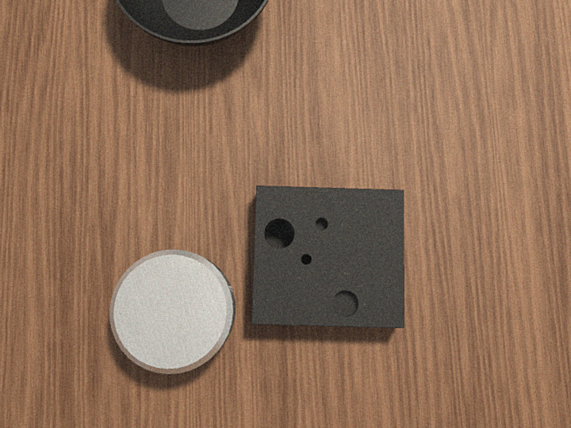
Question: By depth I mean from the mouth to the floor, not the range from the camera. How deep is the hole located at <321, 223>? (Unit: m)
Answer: About 0.008 meters

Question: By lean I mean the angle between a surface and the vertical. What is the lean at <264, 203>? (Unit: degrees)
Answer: About 90°

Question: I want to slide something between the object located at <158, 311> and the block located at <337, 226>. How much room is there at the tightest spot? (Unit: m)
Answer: About 0.013 meters

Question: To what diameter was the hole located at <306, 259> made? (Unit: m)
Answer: About 0.008 meters

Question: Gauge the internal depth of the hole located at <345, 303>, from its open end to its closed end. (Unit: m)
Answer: About 0.006 meters

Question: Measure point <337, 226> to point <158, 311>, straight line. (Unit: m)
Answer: About 0.139 meters

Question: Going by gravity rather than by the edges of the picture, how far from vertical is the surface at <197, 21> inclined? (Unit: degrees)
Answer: About 90°

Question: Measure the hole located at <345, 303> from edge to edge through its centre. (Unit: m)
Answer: About 0.019 meters

